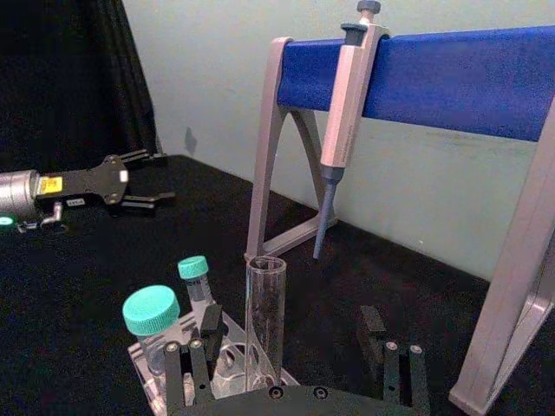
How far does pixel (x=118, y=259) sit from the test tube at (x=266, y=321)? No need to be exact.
41 centimeters
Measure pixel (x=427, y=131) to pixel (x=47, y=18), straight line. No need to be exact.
91 centimeters
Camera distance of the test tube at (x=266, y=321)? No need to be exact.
15 centimeters
